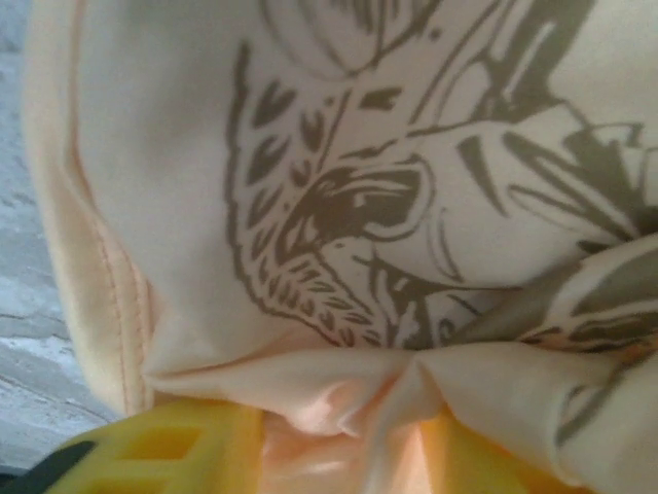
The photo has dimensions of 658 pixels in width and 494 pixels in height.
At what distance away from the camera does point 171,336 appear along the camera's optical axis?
0.069 m

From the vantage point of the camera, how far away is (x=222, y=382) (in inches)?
2.76

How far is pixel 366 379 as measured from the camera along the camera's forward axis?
0.230 ft

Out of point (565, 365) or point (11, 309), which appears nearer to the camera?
point (565, 365)

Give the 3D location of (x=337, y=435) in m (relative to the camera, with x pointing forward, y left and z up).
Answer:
(0.081, -0.001, -0.038)

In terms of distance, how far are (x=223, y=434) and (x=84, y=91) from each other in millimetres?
55

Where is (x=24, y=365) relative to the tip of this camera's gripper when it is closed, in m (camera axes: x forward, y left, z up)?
(0.001, 0.074, 0.007)

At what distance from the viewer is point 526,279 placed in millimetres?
63

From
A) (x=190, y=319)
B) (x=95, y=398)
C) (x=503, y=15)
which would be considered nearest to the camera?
(x=503, y=15)

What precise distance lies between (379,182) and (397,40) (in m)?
0.019

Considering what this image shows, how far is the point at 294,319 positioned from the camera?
0.071 m

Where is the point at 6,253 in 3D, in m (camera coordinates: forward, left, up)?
(0.072, 0.059, -0.001)

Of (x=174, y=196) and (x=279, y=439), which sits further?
(x=279, y=439)

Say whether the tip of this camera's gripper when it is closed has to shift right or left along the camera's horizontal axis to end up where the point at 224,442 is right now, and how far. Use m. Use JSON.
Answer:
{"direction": "left", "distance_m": 0.020}

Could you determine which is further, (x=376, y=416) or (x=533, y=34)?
(x=376, y=416)

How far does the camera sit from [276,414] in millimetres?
78

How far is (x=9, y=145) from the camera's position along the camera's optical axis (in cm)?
5.8

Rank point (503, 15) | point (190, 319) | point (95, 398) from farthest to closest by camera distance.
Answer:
point (95, 398)
point (190, 319)
point (503, 15)

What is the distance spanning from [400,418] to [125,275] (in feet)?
0.176

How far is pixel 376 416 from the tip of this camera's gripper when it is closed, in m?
0.021

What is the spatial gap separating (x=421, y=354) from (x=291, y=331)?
2.3cm

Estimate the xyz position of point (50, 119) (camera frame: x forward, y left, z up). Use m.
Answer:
(0.054, 0.038, 0.017)

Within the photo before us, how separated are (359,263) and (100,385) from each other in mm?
56

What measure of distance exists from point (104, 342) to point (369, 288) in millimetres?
49

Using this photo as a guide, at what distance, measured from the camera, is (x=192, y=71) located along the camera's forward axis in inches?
1.92

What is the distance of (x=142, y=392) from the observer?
75 millimetres
